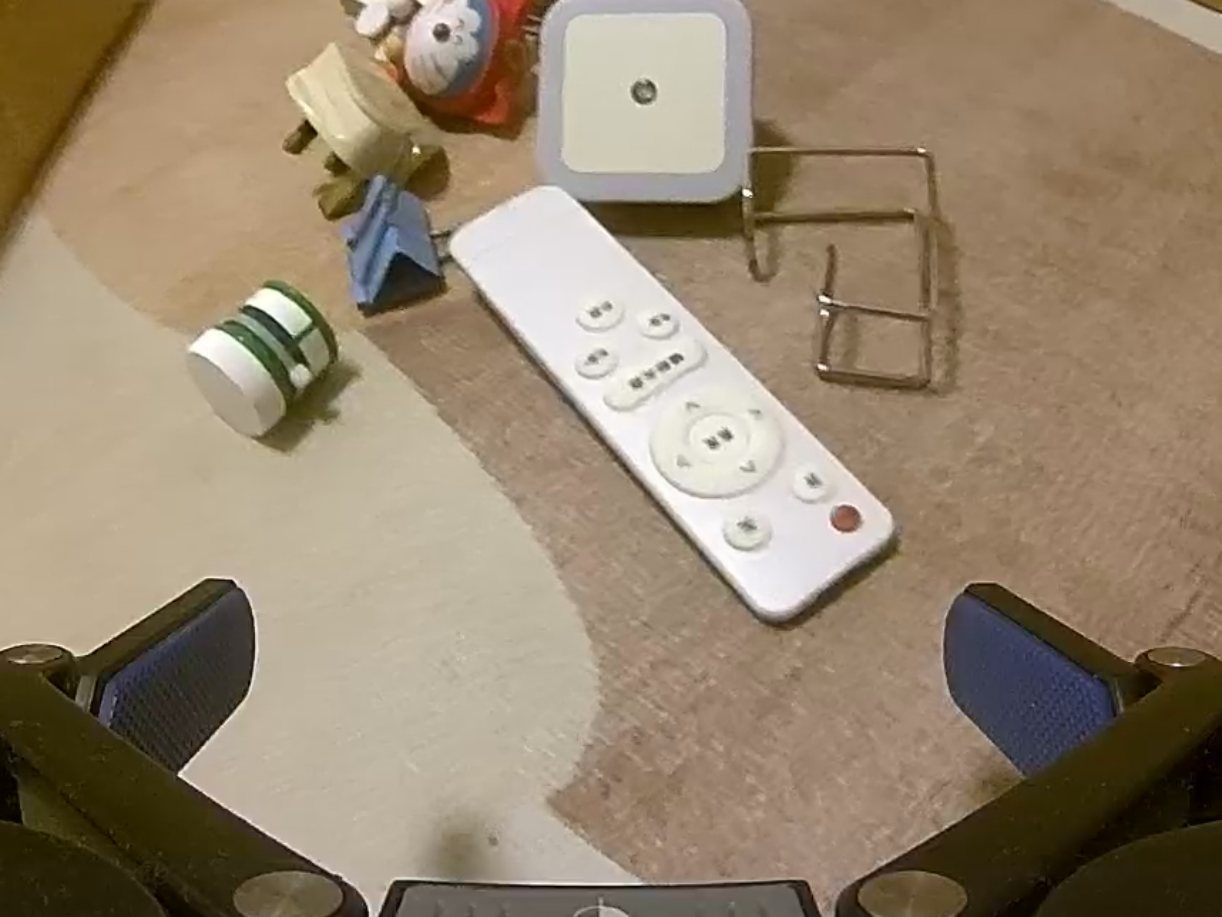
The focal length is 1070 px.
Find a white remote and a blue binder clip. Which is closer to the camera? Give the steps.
White remote: pixel (672, 397), depth ≈ 25.5 cm
Blue binder clip: pixel (392, 248), depth ≈ 30.2 cm
Comparison: 25.5 < 30.2
Answer: white remote
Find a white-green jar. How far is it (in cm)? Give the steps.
Position in the image: (259, 356)
Edge pixels: (230, 313), (301, 405)
Span in pixels = √((301 - 230)² + (405 - 313)²) = 116 px
Actual span ≈ 3.1 cm
Distance = focal length × actual span / span in pixels = 1070 × 3.1 / 116 = 28.6 cm
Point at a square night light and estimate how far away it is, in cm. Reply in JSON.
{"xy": [643, 93], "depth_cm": 30.6}
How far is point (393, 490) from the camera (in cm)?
26.4
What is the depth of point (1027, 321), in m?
0.273
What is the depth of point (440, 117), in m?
0.378
